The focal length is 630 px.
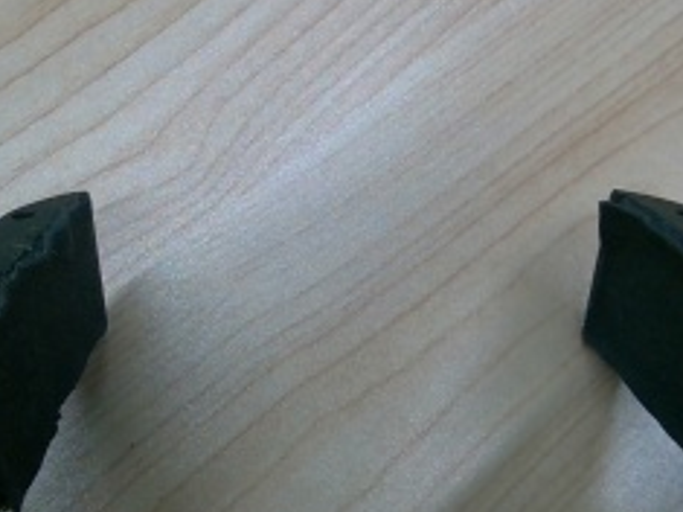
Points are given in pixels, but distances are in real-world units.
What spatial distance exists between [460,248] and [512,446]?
0.108 ft

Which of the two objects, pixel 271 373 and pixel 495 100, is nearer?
pixel 271 373

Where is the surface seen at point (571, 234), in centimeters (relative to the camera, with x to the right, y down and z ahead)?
(4.0, -0.4, 11.2)

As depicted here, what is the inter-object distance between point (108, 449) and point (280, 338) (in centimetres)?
3.1

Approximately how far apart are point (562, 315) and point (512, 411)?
18mm

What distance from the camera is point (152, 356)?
0.326ft

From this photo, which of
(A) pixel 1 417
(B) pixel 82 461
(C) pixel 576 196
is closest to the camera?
(A) pixel 1 417

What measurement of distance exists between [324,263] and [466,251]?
24 mm

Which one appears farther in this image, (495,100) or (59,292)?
(495,100)

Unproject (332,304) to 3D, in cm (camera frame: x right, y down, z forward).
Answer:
(-0.2, 0.8, 10.4)

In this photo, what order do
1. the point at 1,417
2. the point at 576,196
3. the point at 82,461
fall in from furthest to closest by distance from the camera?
the point at 576,196 > the point at 82,461 > the point at 1,417

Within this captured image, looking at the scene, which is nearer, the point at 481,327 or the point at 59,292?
the point at 59,292

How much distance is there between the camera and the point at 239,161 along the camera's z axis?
114mm

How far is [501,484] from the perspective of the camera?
95 millimetres

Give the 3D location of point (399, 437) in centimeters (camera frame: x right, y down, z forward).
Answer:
(0.9, 2.8, 9.7)

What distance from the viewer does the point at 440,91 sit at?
122mm

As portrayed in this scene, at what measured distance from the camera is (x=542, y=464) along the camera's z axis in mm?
96

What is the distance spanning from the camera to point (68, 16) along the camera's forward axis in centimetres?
12.4

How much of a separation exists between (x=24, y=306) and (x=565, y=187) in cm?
9.0

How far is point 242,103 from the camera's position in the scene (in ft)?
0.389

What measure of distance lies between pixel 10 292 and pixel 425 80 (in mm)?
85

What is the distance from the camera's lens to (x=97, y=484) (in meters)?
0.091

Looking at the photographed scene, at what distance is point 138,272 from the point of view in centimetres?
10.4
